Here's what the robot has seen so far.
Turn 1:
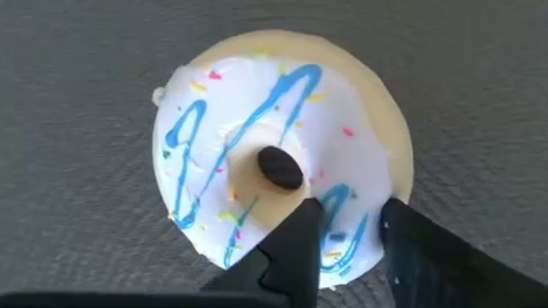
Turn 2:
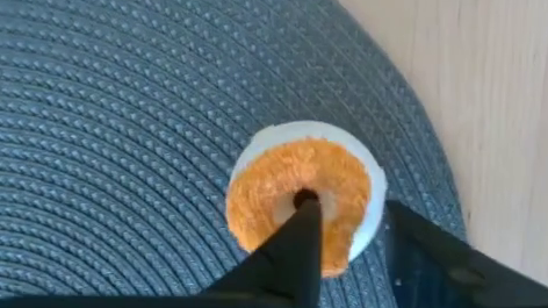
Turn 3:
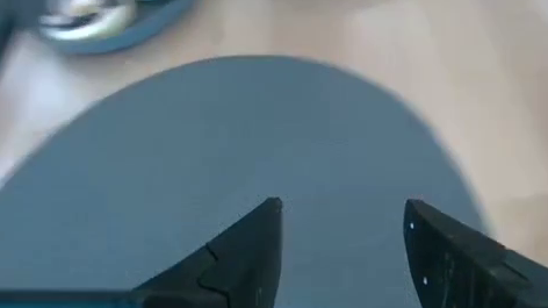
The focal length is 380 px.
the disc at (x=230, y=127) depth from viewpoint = 12 inches
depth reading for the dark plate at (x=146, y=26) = 15 inches
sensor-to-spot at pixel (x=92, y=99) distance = 14 inches
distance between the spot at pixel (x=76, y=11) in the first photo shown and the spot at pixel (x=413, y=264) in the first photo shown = 6 inches
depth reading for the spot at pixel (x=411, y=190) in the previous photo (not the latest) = 5 inches
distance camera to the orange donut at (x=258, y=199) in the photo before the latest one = 4 inches
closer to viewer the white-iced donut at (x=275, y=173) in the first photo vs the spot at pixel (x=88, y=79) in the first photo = The white-iced donut at (x=275, y=173) in the first photo
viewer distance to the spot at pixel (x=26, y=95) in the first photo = 6 inches
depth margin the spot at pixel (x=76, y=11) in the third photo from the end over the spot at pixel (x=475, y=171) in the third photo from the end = 1 inch
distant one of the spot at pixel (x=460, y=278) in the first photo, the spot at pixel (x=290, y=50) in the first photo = The spot at pixel (x=290, y=50) in the first photo
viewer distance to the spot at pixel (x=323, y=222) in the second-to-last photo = 4 inches
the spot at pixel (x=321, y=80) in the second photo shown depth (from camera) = 5 inches
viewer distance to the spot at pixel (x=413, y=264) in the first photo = 3 inches
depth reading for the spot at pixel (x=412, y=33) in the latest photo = 12 inches
